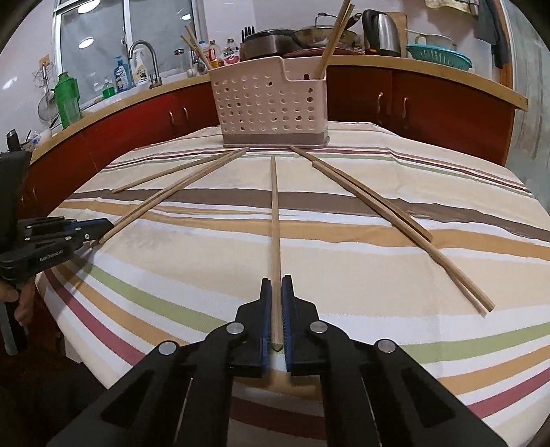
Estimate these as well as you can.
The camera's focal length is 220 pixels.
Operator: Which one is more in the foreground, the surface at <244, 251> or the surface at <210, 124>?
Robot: the surface at <244, 251>
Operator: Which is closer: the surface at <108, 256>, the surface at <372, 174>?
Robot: the surface at <108, 256>
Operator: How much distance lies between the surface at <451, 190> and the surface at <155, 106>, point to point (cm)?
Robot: 94.4 cm
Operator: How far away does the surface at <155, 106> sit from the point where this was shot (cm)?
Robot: 68.7 cm
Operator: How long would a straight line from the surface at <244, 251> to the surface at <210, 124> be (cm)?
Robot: 91.5 cm
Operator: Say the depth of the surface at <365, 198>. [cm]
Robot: 18.8 cm
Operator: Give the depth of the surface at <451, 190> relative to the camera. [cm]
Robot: 19.3 cm
